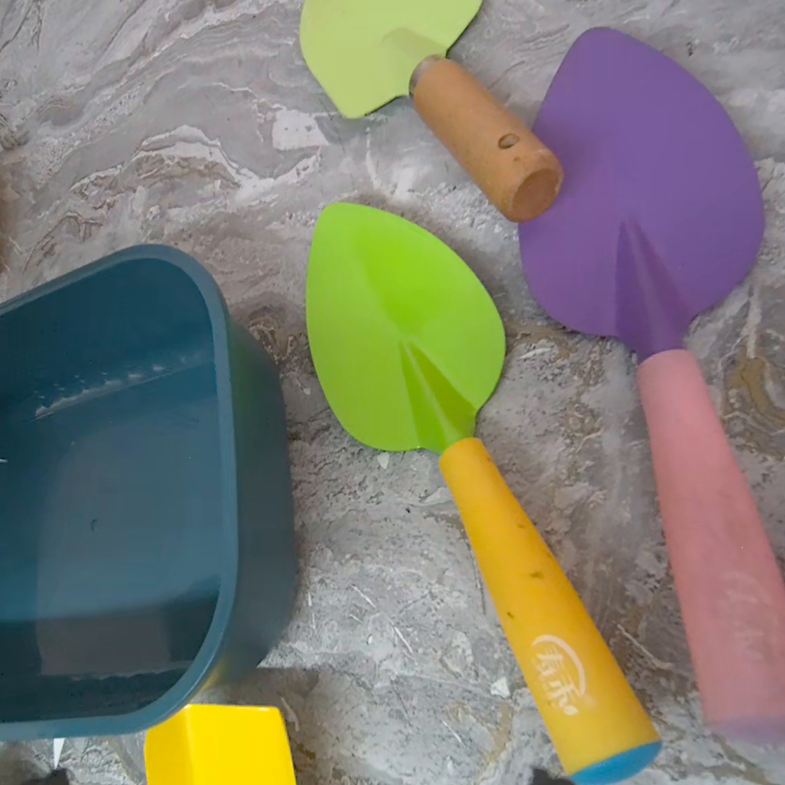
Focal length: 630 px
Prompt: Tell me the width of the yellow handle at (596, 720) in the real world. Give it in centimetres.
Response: 2.3 cm

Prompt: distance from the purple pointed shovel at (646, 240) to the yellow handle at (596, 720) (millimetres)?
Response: 147 mm

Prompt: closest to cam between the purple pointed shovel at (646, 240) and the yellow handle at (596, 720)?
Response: the yellow handle

